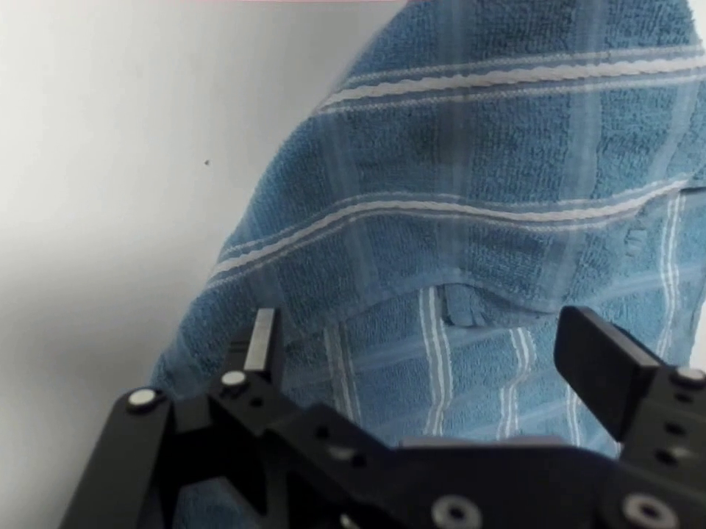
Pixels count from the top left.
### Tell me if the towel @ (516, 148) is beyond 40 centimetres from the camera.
No.

